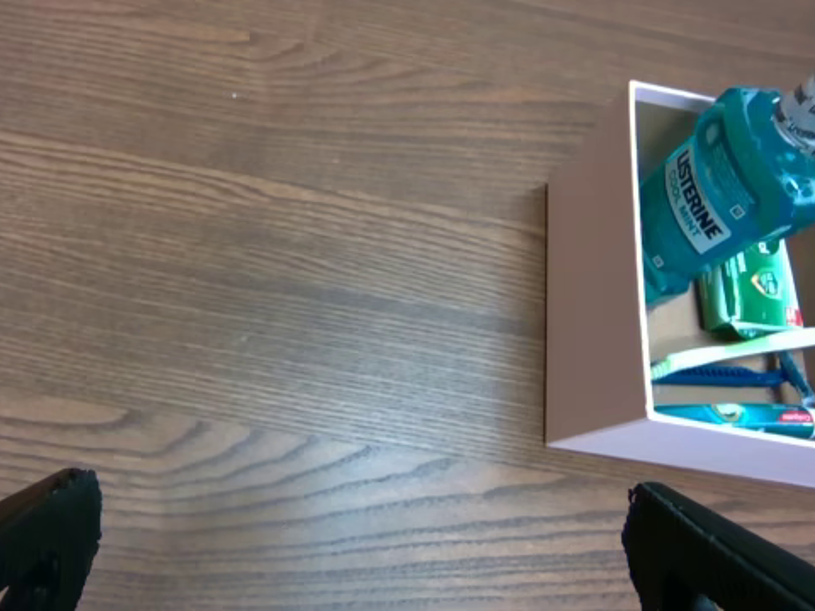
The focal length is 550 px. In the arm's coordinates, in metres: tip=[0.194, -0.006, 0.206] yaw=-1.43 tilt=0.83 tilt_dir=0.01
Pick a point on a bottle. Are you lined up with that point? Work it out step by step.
Bottle: pixel (737, 192)
Going straight down, the gripper lands at: (298, 512)
Error right in the image ≈ 0.199 m
Error up in the image ≈ 0.145 m
Image right, in the arm's axes = (cos(yaw), sin(yaw)) = (cos(-1.43), sin(-1.43)) = (0.140, -0.990)
Image up, in the arm's axes = (-sin(yaw), cos(yaw)) = (0.990, 0.140)
Move = error right · image right + error up · image up = 0.199 · (0.140, -0.990) + 0.145 · (0.990, 0.140) = (0.171, -0.177) m
Goal = tip + move = (0.194, -0.006) + (0.171, -0.177) = (0.365, -0.183) m
Length of the move = √(0.171² + (-0.177)²) = 0.246 m
Lined up (within 0.02 m)? 0.246 ≥ 0.02, so no
